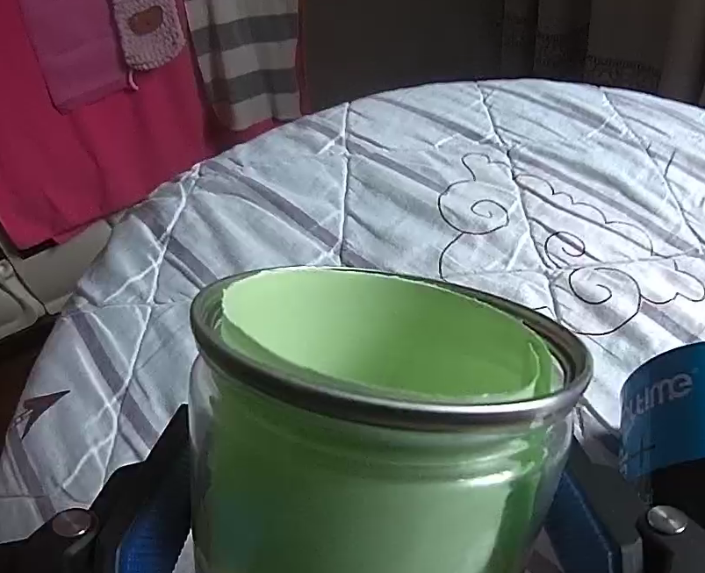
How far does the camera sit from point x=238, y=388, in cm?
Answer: 7.7 centimetres
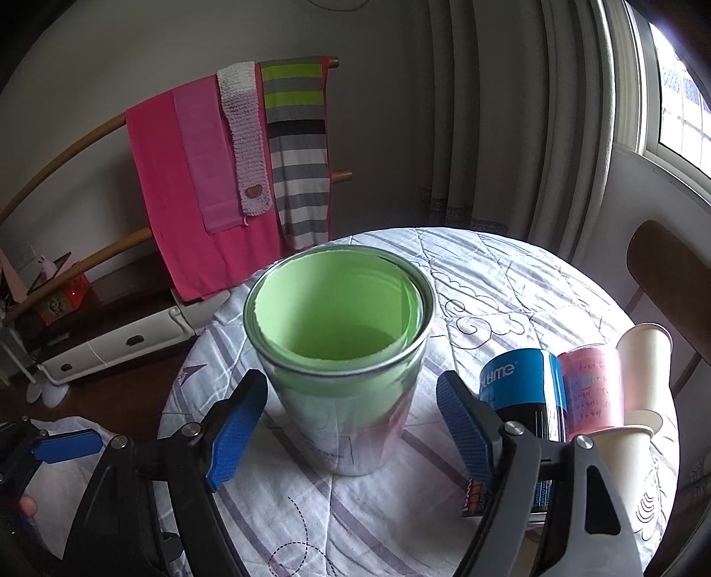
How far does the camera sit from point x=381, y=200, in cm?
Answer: 129.9 centimetres
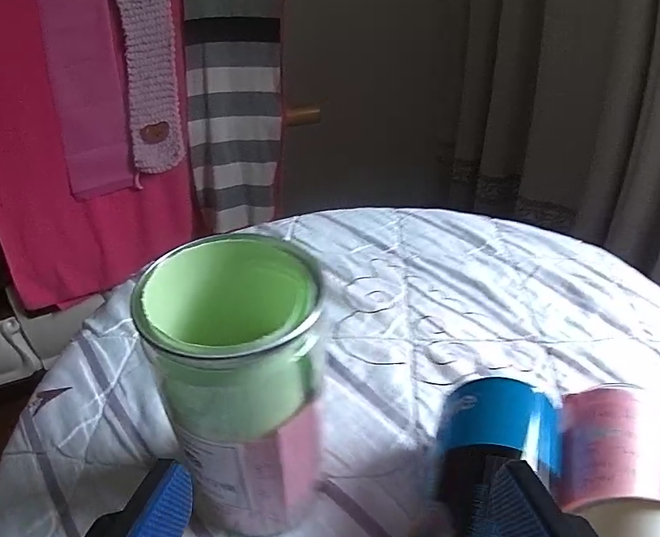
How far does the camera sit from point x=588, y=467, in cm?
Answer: 18.6 centimetres
